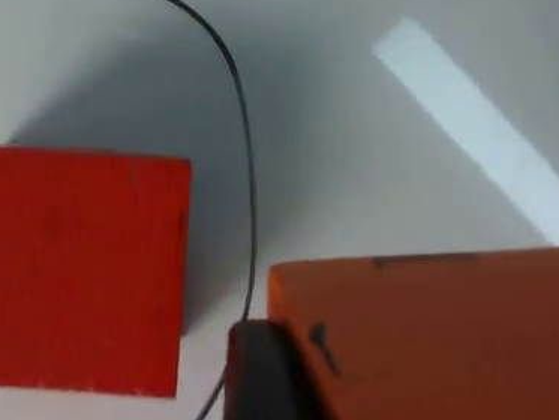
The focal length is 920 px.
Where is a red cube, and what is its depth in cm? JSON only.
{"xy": [68, 267], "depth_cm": 19.3}
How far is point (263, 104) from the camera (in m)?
0.253
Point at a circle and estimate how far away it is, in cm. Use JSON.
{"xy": [239, 110], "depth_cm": 25.3}
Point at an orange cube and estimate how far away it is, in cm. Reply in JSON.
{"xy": [456, 357], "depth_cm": 11.1}
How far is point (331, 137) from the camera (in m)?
0.253
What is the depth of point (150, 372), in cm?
19.2
